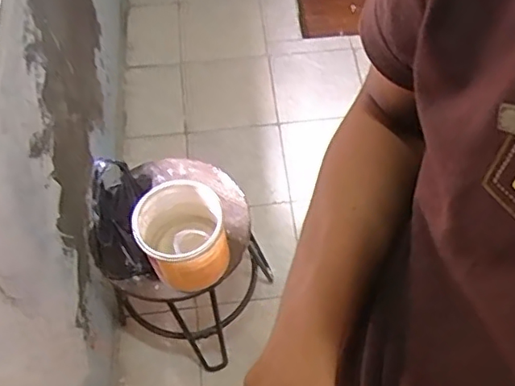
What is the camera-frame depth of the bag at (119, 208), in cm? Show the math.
Edges: (117, 160), (124, 280)
True size parallel to the image plane ≈ 22.5 cm
Size in the image = sqrt((124 - 117)^2 + (280 - 160)^2) = 120 px
Focal length ≈ 580 px
Distance from the camera = focal length * true size / size in the image = 580 * 22.5 / 120 = 108.8 cm
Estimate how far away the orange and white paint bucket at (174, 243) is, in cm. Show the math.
Edges: (180, 179), (180, 291)
True size parallel to the image plane ≈ 21.1 cm
Size in the image = 291 - 179 = 112 px
Distance from the camera = focal length * true size / size in the image = 580 * 21.1 / 112 = 109.3 cm
